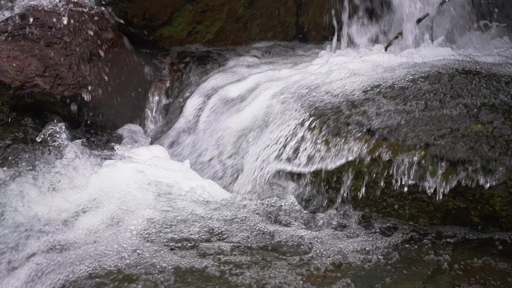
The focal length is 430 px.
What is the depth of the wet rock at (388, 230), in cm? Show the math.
Edges: (378, 229), (398, 229)
Physical span ≈ 10.3 cm
Span in the image = 398 - 378 = 20 px
Distance from the camera = focal length * physical span / span in the image = 430 * 10.3 / 20 = 221.4 cm
